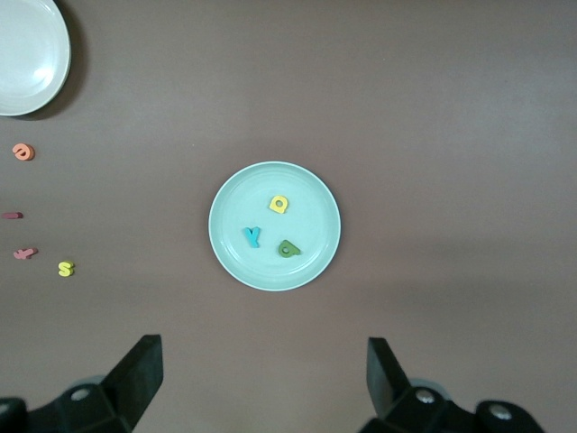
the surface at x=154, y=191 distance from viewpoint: 549 millimetres
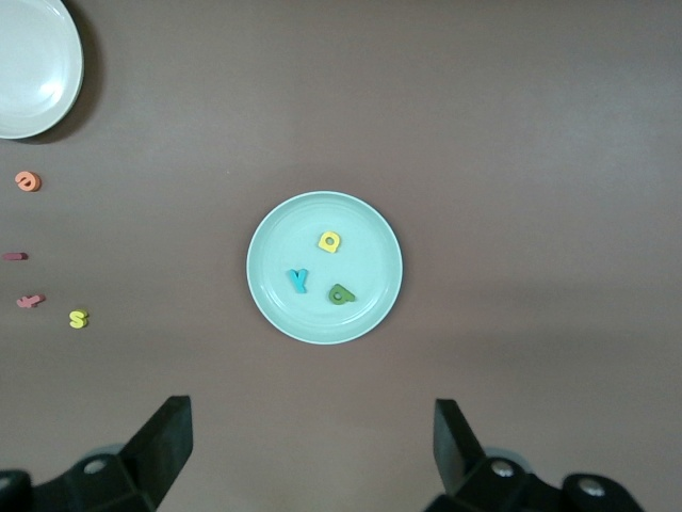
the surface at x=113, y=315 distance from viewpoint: 574 millimetres
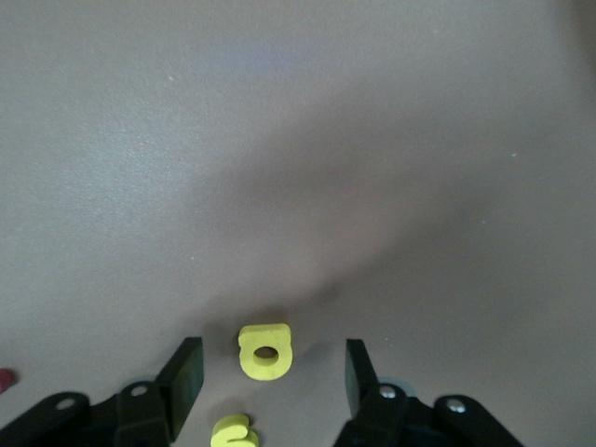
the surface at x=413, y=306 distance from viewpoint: 174 millimetres
